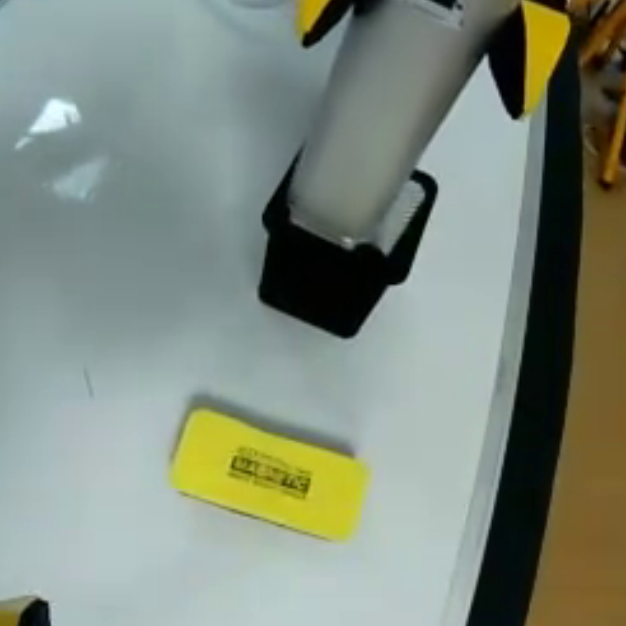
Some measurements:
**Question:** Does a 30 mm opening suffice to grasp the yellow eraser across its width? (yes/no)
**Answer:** No.

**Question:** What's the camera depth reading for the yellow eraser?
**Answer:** The depth is 295 mm.

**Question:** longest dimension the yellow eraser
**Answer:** Roughly 106 mm at its longest.

